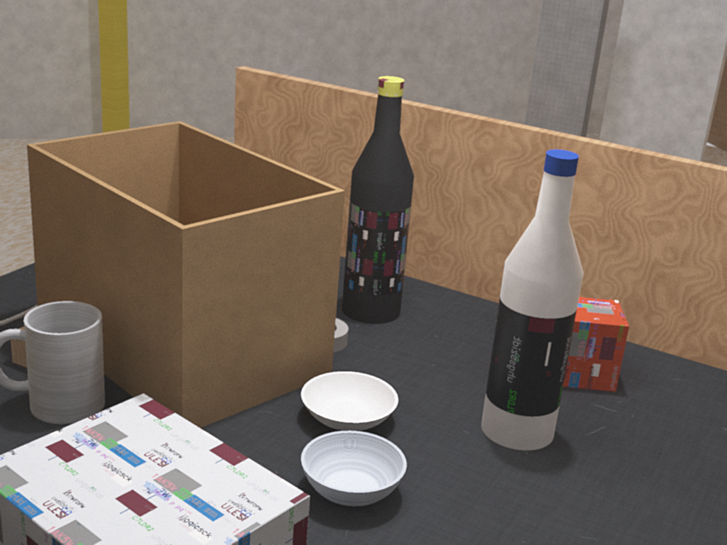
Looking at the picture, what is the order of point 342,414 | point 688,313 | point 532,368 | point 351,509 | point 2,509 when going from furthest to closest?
point 688,313, point 342,414, point 532,368, point 351,509, point 2,509

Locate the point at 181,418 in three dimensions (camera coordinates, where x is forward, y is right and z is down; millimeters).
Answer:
(891, -167, 134)

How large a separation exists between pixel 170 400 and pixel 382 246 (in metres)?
0.341

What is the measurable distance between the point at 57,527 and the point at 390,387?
39.5 centimetres

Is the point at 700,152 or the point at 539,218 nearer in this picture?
the point at 539,218

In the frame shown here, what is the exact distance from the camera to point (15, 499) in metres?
0.767

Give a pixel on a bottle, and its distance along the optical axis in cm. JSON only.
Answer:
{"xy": [379, 216], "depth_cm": 116.4}

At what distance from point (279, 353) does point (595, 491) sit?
1.139ft

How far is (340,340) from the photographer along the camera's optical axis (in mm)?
1146

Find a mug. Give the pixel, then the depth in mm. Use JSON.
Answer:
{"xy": [61, 361], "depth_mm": 940}

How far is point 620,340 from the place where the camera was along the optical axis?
3.558 feet

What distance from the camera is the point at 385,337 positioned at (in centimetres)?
119.1

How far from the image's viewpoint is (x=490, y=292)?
1508 mm

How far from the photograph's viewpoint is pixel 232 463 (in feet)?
2.736

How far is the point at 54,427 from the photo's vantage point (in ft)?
3.155

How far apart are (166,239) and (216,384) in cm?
16.5

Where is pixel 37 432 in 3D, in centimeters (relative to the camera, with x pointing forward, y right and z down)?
(95.2, -31.8, 15.7)

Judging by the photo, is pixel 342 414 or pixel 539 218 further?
pixel 342 414

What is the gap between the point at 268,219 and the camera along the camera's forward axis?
3.109ft
